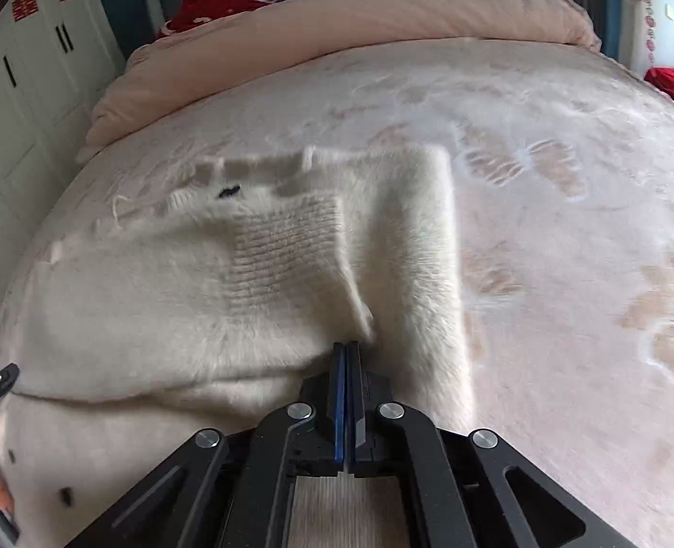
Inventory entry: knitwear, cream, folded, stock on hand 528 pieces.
Query: Determine whether point x=511, y=368 is located at a distance greater than 9 inches from the camera. (yes/no)
Result: no
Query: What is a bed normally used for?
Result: It is normally used for sleeping or resting.
Query: How far apart are point x=458, y=397 and the ribbed cuff at x=284, y=250 in real space, point to point, in inches? Digits only.
Result: 3.8
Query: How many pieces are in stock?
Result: There are 528 pieces in stock.
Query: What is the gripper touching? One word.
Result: Sweater
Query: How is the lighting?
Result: Soft, slightly dim indoor light
Query: Would point x=413, y=372 be farther from the viewpoint than the ribbed cuff at x=284, y=250? (yes/no)
Result: no
Query: What distance is the bed at x=588, y=245 from the camera at, in inches? Digits only.
Result: 5.0
